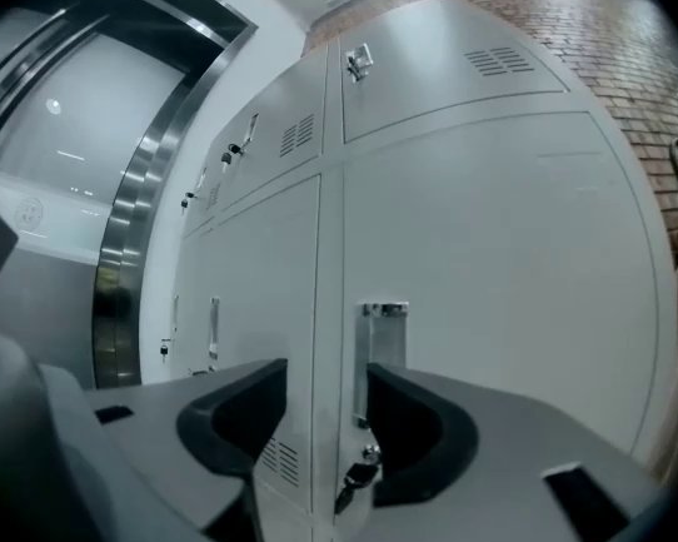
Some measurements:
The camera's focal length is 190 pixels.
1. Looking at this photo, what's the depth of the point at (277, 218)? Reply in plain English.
Looking through the camera, the point at (277, 218) is about 9.0 inches away.
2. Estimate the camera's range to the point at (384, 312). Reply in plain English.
The photo places the point at (384, 312) at a depth of 5.5 inches.
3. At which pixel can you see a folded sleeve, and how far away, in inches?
I can't find the folded sleeve in this picture.
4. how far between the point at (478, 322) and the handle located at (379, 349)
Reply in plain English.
The straight-line distance between the point at (478, 322) and the handle located at (379, 349) is 2.8 inches.
